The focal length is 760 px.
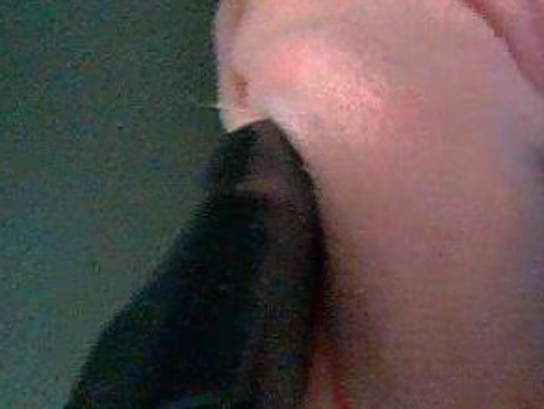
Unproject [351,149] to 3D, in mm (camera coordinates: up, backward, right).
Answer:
(6, -87, 9)

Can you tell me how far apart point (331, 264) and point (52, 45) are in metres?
0.12

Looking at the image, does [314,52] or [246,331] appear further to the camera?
[314,52]

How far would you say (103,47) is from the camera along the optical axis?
0.596 ft

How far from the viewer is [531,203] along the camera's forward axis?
0.270 ft

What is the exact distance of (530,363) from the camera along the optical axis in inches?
3.16

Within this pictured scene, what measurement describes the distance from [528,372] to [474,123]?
0.092 ft

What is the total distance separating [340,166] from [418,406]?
28 millimetres

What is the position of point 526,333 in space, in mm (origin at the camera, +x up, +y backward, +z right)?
(-14, -81, 28)

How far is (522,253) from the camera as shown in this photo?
0.08 metres

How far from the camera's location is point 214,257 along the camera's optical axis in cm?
7.0

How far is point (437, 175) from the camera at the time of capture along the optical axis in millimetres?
83

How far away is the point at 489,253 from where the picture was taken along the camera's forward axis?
0.08 m

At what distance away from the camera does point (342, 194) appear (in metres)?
0.09

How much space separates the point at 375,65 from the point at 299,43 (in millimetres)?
13

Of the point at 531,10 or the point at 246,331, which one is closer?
the point at 246,331

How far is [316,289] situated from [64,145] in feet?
0.36

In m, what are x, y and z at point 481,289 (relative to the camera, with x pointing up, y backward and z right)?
(-0.009, -0.081, 0.023)

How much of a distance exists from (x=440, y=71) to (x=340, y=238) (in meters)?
0.02

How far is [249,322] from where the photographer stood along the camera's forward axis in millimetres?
66
